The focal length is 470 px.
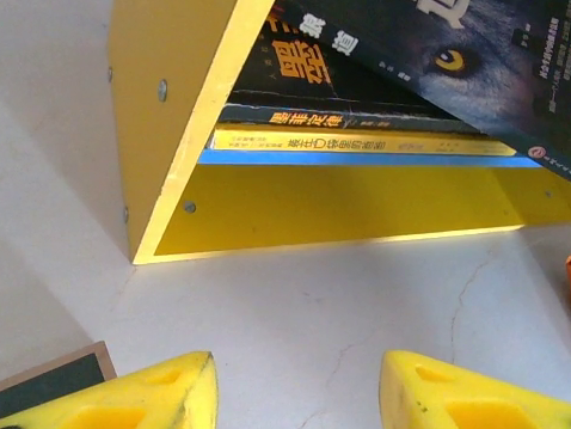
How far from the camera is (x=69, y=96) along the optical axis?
360 millimetres

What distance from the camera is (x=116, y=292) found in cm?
31.0

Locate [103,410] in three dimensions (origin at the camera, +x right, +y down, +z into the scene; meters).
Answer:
(-0.028, 0.030, 0.072)

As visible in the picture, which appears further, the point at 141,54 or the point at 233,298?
the point at 233,298

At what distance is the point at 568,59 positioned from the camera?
26.4cm

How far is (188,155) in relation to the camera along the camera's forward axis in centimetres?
21.6

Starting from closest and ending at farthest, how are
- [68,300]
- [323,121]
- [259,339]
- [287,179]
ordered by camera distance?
[323,121] → [68,300] → [259,339] → [287,179]

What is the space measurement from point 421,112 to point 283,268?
6.78 inches

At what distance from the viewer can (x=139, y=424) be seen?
0.069 m

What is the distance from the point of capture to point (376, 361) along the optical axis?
0.364m

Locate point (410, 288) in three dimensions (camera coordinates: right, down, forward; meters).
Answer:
(0.109, 0.064, 0.409)

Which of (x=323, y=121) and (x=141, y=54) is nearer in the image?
(x=323, y=121)

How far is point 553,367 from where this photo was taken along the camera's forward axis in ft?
1.428

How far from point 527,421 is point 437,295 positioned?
0.369 m

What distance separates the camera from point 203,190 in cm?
35.7

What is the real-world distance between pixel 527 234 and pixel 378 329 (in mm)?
241

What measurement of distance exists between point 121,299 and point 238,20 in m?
0.218

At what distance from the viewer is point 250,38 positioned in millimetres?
158

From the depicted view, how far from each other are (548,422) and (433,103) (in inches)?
7.83

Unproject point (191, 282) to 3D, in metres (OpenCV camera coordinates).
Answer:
(-0.066, 0.048, 0.334)

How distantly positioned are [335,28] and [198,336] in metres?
0.213

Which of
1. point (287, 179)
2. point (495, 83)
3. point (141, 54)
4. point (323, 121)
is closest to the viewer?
point (323, 121)

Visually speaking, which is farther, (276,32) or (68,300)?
(68,300)
